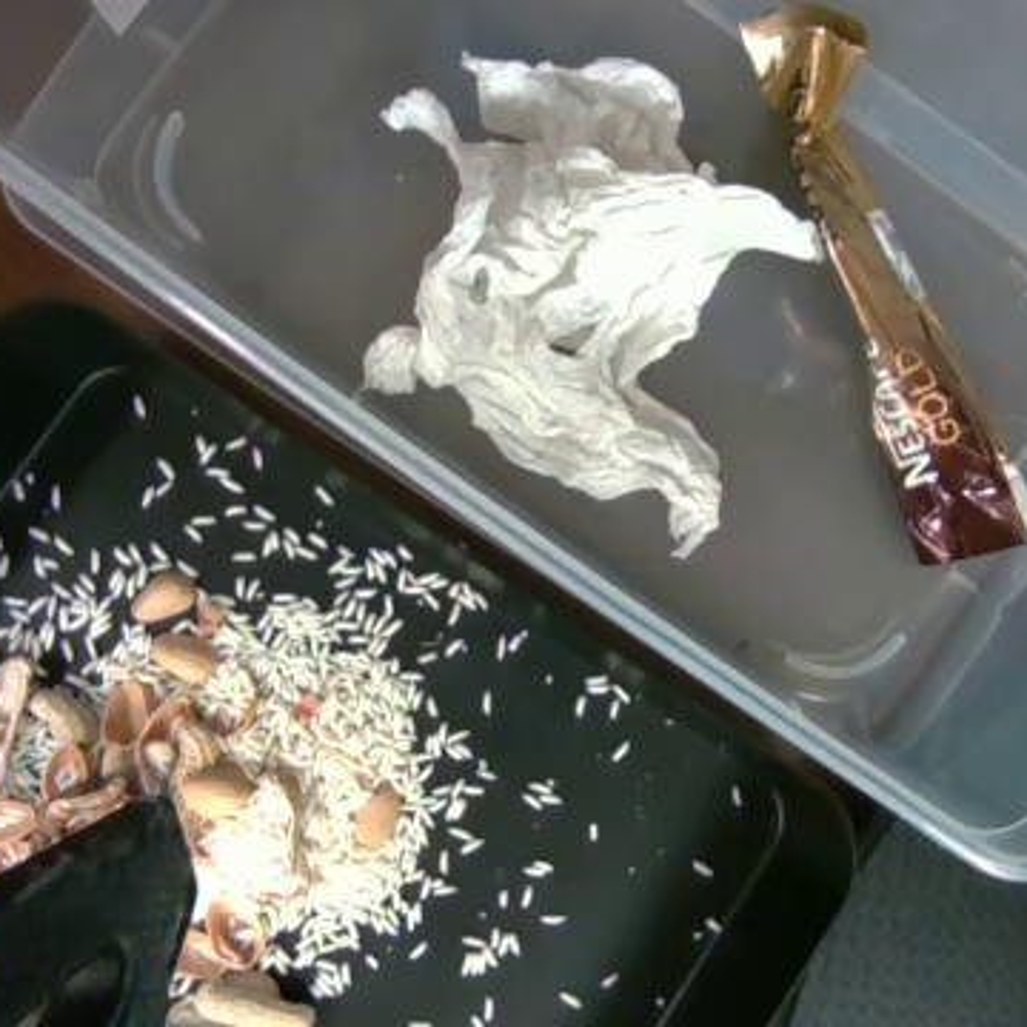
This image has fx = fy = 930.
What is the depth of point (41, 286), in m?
0.27
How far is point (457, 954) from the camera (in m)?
0.27
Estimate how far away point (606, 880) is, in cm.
27.9
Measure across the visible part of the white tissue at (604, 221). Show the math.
Real size ≈ 11.3 cm
Edges: (488, 435), (675, 92)
Size in the image = √((675 − 488)² + (435 − 92)²) = 391 px
